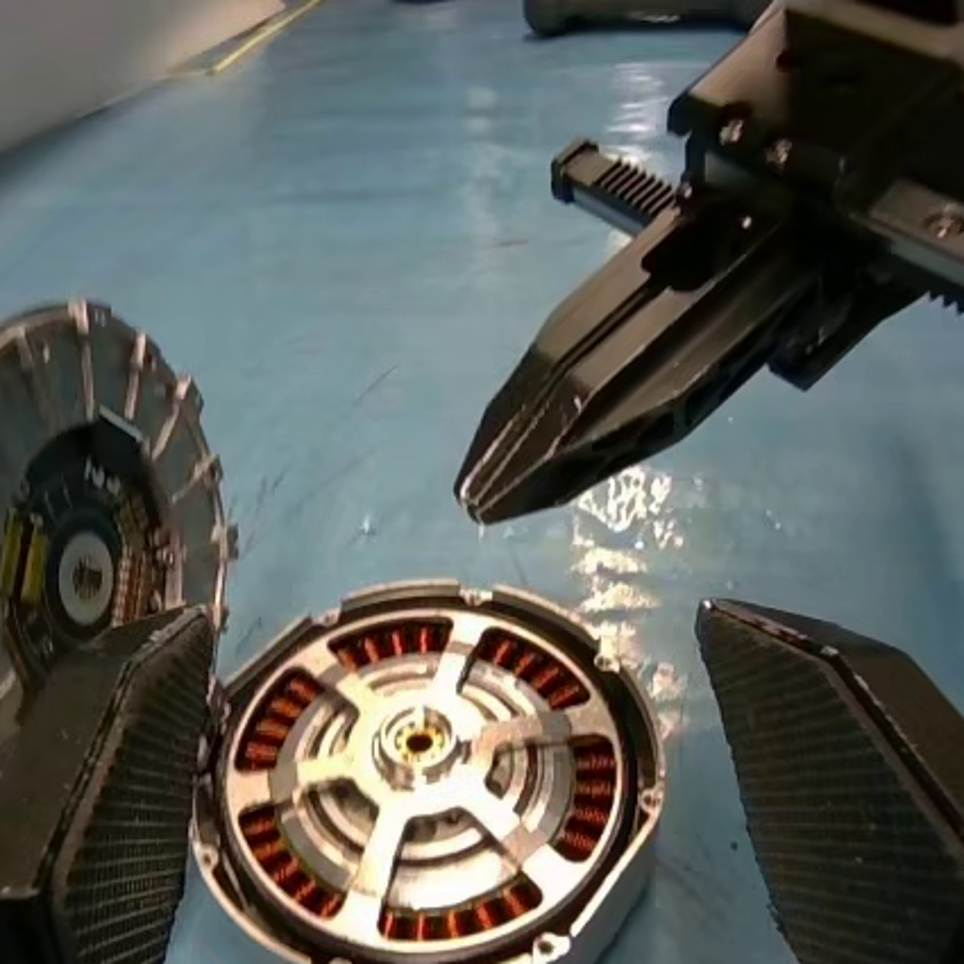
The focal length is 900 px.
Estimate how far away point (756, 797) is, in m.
0.097
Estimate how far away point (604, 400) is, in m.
0.143
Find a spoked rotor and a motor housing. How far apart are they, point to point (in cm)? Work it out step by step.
Spoked rotor: pixel (418, 751), depth ≈ 18.1 cm
Motor housing: pixel (565, 897), depth ≈ 15.4 cm
Difference in the image plane ≈ 3.1 cm
Depth difference = 18.1 - 15.4 = 2.7 cm
Straight-line distance = √(difference in the image plane² + depth difference²) = √(3.1² + 2.7²) = 4.1 cm
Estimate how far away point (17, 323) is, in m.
0.132
